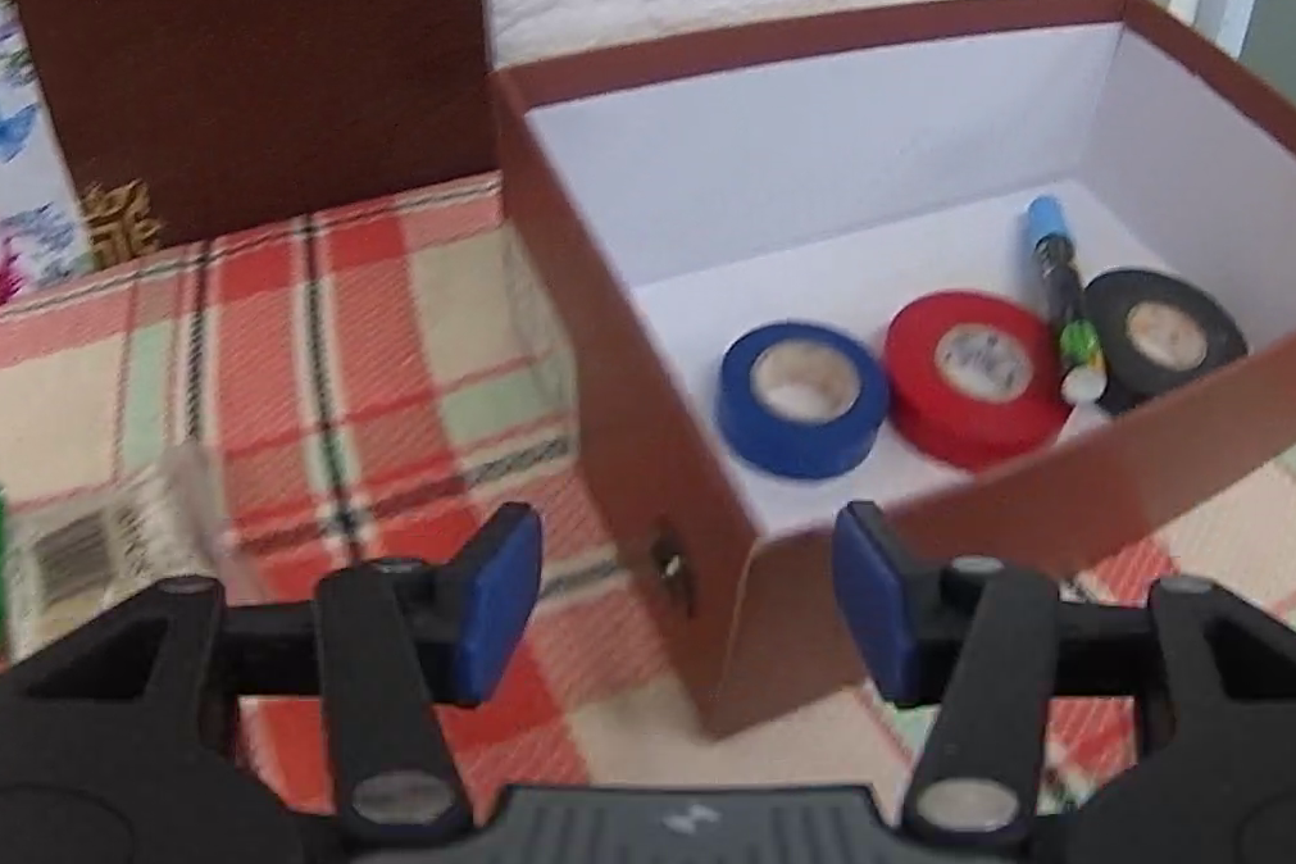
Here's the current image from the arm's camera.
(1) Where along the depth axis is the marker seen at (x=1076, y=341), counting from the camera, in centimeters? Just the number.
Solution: 31.0
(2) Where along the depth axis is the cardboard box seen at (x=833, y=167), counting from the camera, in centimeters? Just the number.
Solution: 36.2
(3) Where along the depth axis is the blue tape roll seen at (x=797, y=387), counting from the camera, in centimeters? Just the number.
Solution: 31.1
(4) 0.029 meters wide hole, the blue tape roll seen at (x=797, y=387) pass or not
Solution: nope
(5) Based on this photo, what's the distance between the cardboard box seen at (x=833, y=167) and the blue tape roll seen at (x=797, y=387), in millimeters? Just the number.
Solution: 96
